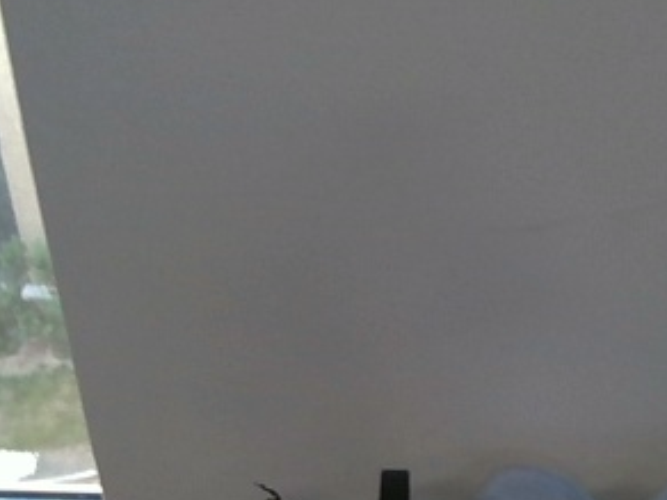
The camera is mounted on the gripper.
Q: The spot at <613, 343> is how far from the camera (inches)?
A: Estimated at 20.1 inches.
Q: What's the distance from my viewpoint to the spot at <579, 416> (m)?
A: 0.532 meters, roughly.
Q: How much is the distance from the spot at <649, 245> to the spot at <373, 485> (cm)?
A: Best guess: 22.6 centimeters.
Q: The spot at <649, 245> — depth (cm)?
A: That's 48.4 centimeters.
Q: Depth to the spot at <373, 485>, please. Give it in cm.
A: 56.6 centimeters or so.
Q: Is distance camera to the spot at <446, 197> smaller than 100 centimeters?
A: Yep.
